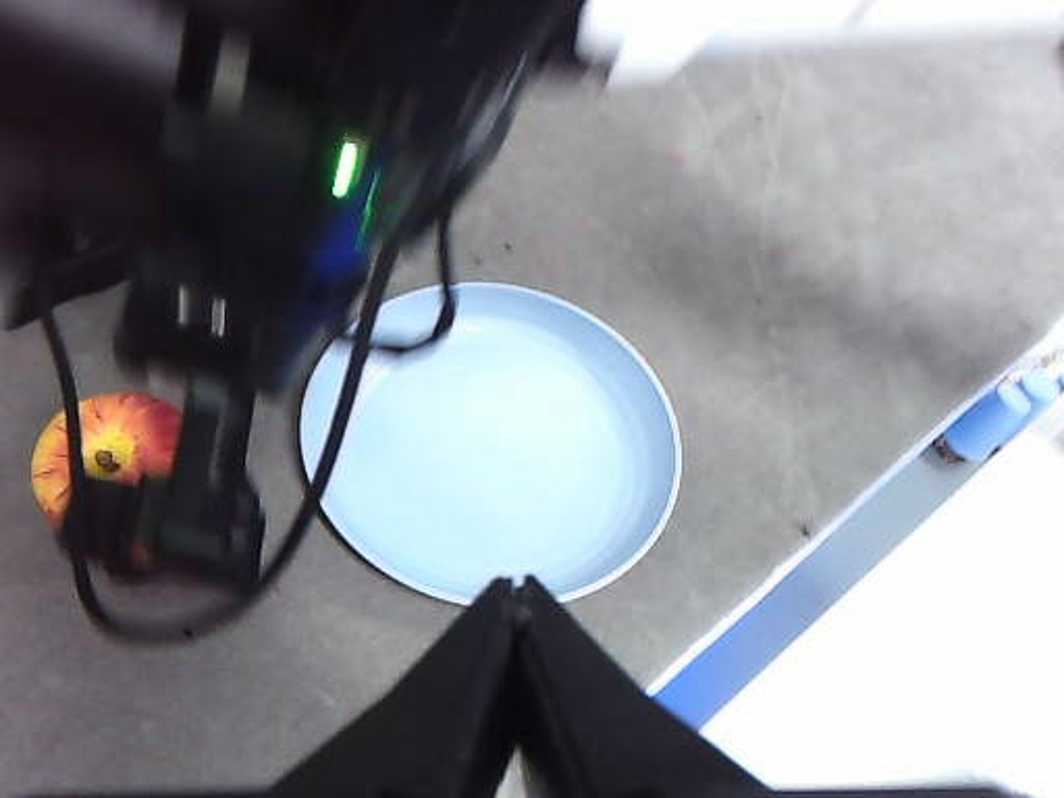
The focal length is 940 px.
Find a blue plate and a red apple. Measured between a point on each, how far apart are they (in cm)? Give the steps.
Blue plate: pixel (487, 435), depth ≈ 50.2 cm
Red apple: pixel (102, 451), depth ≈ 40.6 cm
Difference in the image plane ≈ 16.2 cm
Depth difference = 50.2 − 40.6 = 9.6 cm
Distance = √(difference in the image plane² + depth difference²) = √(16.2² + 9.6²) = 18.8 cm
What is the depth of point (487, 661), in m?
0.103
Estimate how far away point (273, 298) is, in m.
0.292
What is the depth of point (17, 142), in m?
0.243
